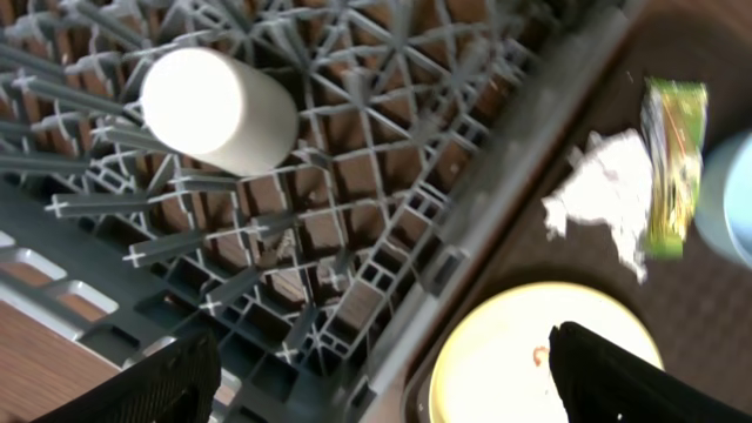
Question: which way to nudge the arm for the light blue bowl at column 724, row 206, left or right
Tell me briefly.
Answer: My answer: right.

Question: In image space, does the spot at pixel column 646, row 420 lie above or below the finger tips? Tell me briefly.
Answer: The spot at pixel column 646, row 420 appears below the finger tips in the picture.

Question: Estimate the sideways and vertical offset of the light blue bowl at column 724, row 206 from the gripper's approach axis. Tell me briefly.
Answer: Shift 25.2 centimeters right and 4.5 centimeters down.

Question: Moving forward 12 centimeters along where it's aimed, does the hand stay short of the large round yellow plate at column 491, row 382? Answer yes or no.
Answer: Yes

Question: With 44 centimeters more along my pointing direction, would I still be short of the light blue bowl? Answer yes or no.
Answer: No

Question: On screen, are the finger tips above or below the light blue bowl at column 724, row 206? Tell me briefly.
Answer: In the 2D image, the finger tips are below the light blue bowl at column 724, row 206.

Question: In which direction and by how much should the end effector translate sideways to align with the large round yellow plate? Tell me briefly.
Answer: Roughly 9.3 centimeters right for the large round yellow plate.

